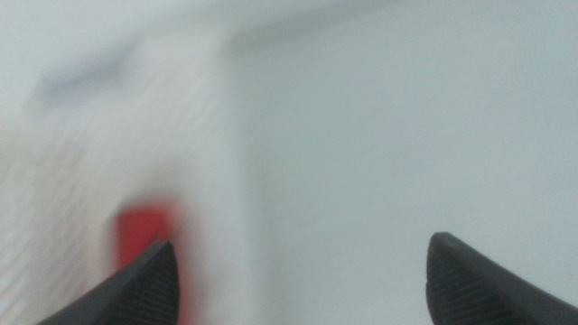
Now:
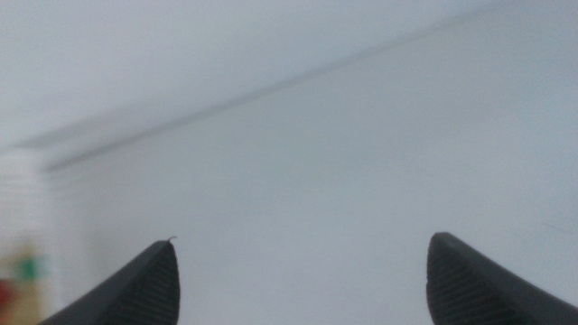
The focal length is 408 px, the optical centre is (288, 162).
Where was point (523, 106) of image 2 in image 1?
out of view
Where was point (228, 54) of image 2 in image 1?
out of view
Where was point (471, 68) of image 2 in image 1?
out of view
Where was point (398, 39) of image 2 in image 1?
out of view
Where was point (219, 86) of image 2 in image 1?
out of view
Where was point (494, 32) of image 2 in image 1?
out of view
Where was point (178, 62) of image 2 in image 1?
out of view
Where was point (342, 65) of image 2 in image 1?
out of view
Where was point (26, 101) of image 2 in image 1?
out of view
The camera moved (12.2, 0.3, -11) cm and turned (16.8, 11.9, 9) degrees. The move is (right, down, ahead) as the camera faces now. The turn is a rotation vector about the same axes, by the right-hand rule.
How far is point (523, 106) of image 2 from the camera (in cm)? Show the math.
In image 1: out of view, so can't triangulate
Estimated depth ≈ 55.4 cm
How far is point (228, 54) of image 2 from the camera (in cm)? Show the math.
In image 1: out of view, so can't triangulate
Estimated depth ≈ 51.0 cm
